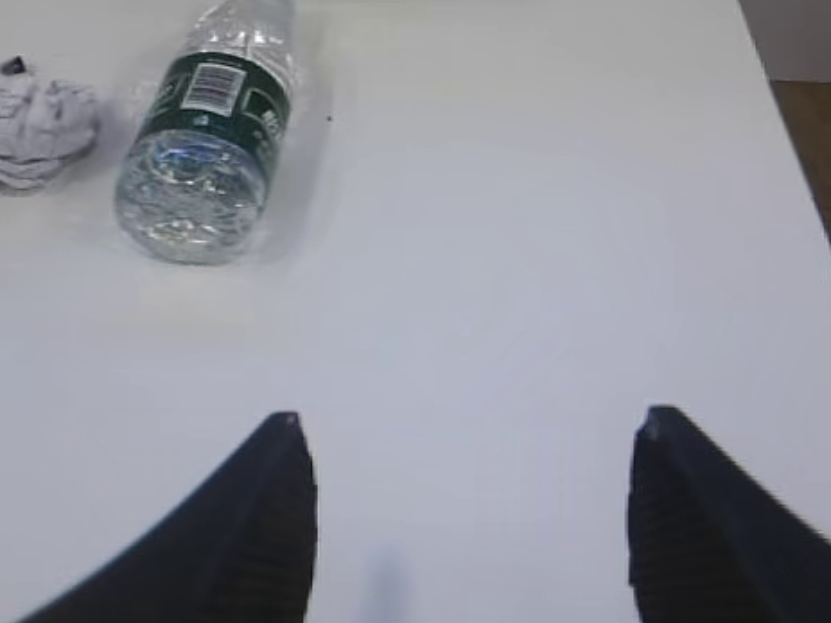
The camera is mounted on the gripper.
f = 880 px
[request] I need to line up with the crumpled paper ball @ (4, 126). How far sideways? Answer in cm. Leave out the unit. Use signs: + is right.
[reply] -19.8
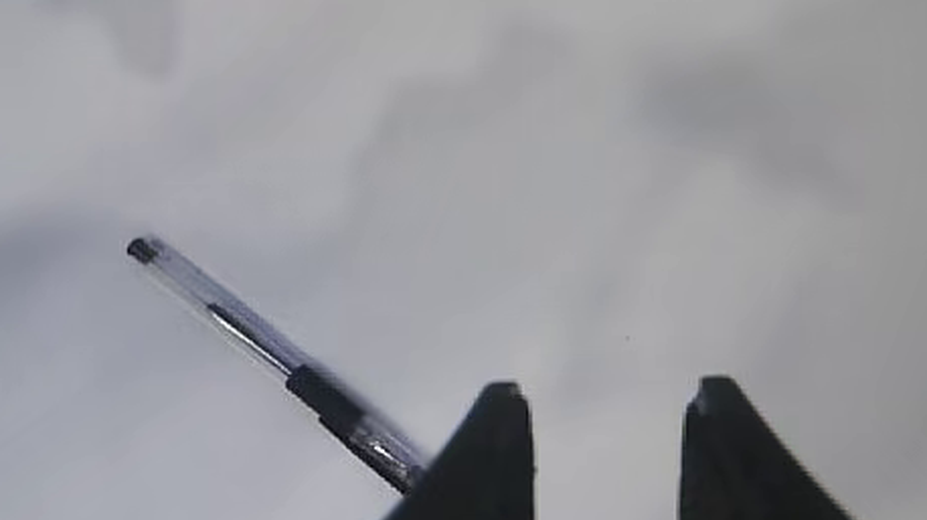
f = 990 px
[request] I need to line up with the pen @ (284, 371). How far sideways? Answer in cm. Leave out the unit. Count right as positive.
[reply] -11.3
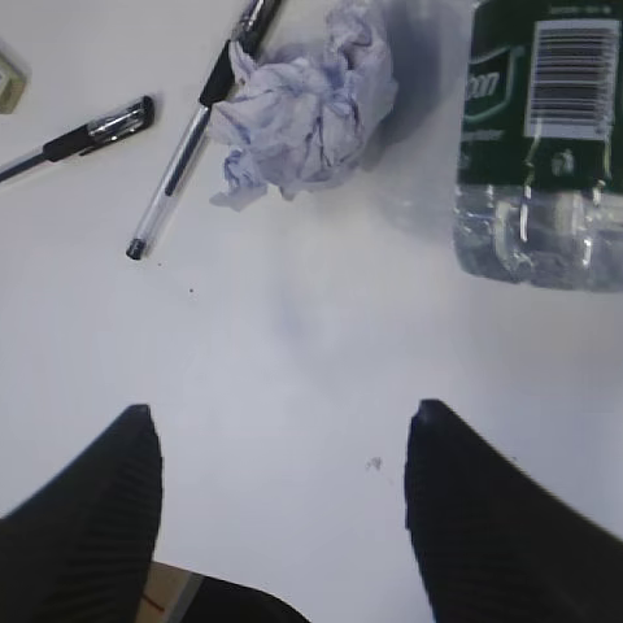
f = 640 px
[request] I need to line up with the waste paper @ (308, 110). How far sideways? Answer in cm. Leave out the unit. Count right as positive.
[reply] 1.3
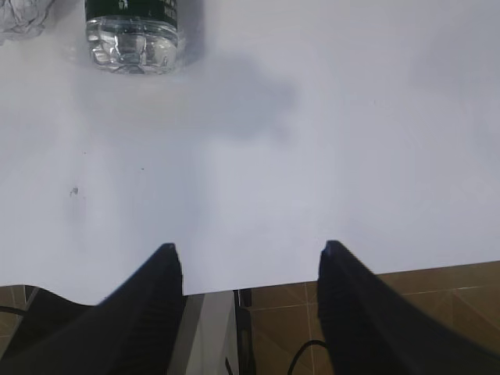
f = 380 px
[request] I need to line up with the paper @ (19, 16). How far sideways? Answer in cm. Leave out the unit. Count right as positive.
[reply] -15.2
